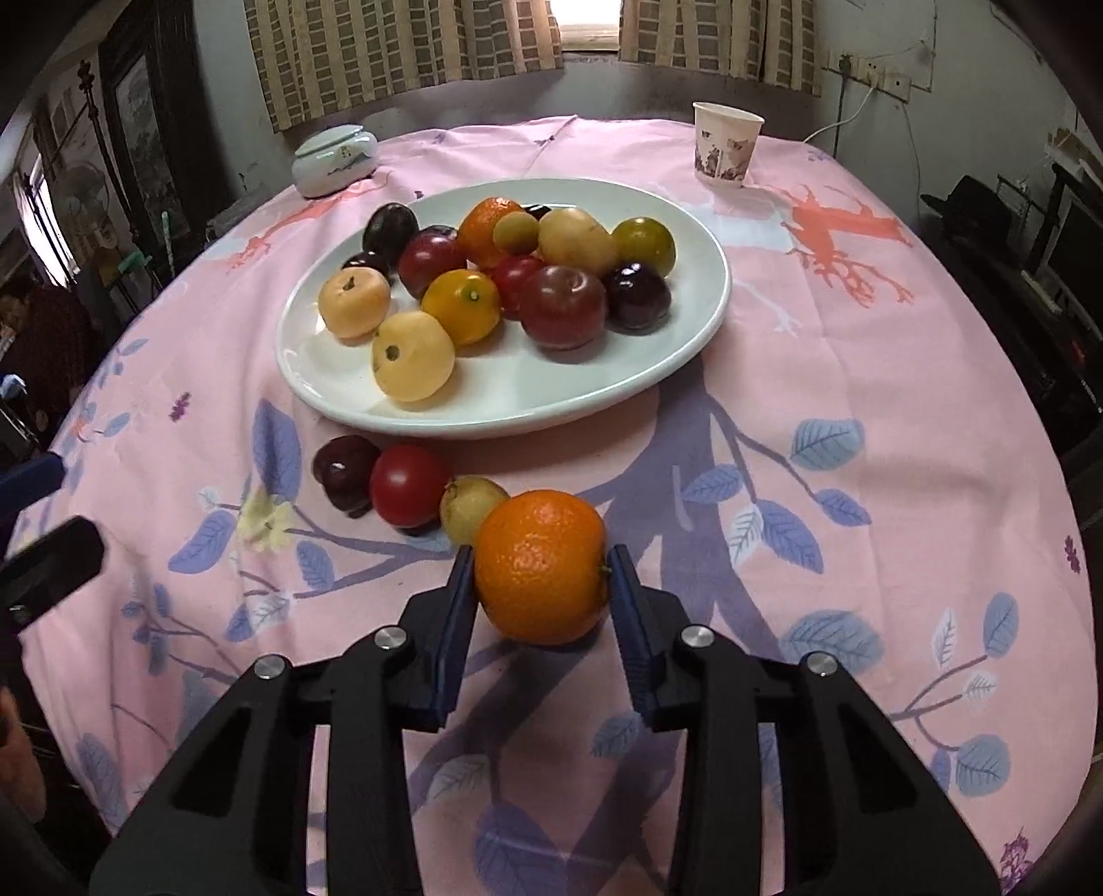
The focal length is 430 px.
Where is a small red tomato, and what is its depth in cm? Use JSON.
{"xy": [407, 483], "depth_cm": 14.3}
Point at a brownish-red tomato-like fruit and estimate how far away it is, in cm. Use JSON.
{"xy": [564, 309], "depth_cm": 17.0}
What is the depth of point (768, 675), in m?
0.07
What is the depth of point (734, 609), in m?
0.13
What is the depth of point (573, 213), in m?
0.18
